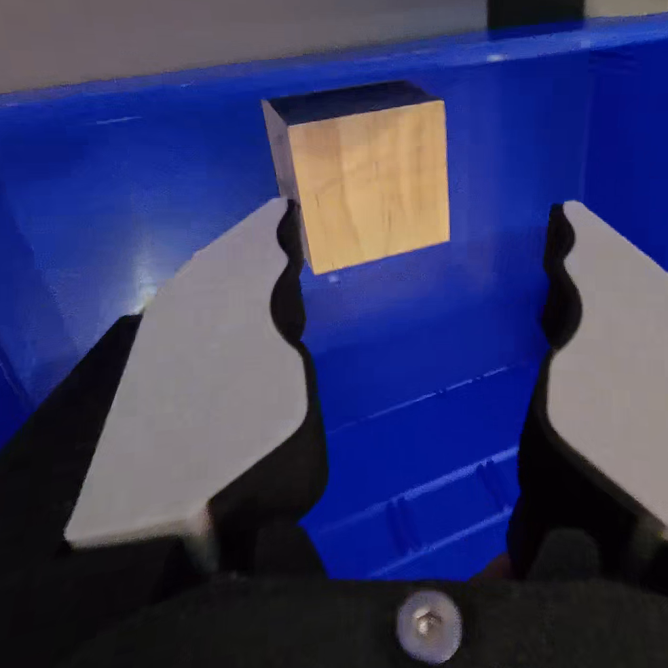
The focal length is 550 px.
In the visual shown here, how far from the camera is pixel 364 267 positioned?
0.821 ft

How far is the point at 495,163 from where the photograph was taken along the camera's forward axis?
236mm

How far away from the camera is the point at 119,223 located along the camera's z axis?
0.696 ft

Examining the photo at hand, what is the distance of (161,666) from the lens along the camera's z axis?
0.055m

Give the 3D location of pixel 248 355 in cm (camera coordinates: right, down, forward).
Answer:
(-1.2, 0.2, 8.7)

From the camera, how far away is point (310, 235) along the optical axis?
17.6 centimetres

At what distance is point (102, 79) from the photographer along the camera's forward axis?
0.184 m

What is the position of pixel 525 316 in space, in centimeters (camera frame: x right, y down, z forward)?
(11.0, -1.3, 29.7)

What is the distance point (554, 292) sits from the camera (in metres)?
0.097

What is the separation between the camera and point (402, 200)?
0.579 ft

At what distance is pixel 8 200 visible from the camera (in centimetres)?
19.9

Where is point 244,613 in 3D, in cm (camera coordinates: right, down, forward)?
(-0.7, 2.4, 5.7)
